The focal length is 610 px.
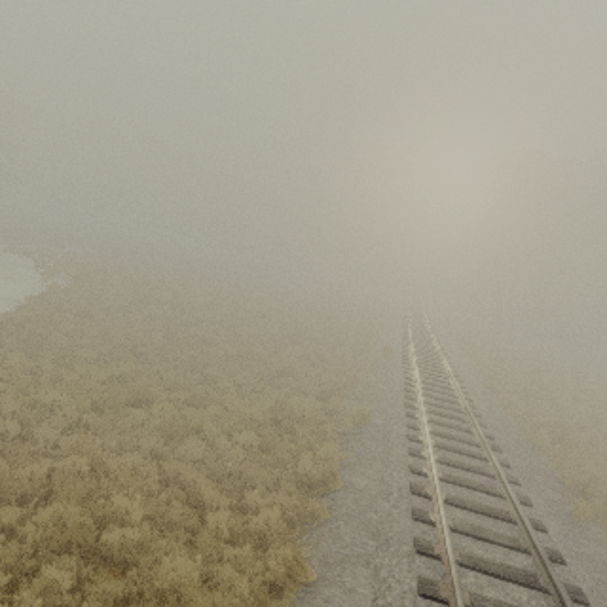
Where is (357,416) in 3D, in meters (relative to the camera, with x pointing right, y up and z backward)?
(1.42, -3.00, -16.98)

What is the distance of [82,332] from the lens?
2086 centimetres

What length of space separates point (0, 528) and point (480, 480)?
32.0 ft

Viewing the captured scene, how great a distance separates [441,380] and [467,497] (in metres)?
13.0

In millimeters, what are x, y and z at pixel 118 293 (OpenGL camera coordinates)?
(-9510, 615, -30597)

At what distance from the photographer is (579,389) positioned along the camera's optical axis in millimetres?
33832

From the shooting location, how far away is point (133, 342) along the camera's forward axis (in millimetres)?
19733

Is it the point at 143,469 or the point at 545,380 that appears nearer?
the point at 143,469

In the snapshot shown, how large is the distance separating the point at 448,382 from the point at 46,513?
1932cm

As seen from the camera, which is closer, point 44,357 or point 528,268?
point 44,357

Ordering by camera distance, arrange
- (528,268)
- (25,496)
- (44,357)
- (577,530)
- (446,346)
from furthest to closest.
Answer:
(528,268) > (446,346) > (44,357) > (577,530) > (25,496)

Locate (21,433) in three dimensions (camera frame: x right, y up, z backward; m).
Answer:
(-5.55, -2.51, -11.90)

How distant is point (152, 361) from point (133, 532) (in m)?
10.6

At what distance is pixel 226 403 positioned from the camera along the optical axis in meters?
15.7

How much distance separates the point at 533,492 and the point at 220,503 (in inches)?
296

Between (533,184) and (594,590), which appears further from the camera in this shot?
(533,184)

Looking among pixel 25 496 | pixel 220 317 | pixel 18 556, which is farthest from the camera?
pixel 220 317

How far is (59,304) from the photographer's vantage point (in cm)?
2458

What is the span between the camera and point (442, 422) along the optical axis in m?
18.3
